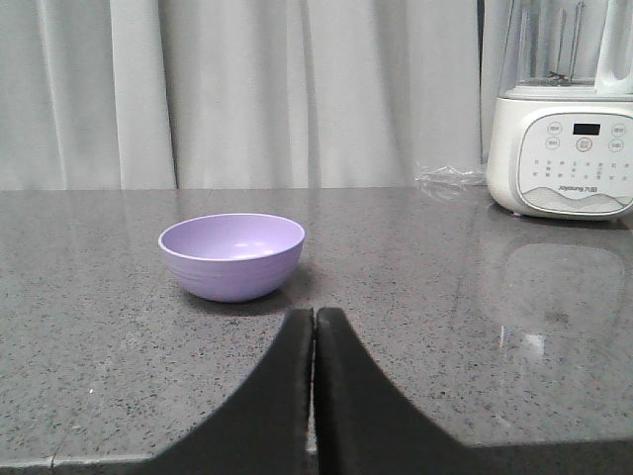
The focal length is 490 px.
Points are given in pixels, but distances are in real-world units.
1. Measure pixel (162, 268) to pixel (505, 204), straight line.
It comes to 48.0 centimetres.
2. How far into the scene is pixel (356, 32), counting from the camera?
The camera is 82.7 centimetres from pixel (356, 32).
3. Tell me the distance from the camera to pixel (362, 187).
The depth is 89.7 centimetres.
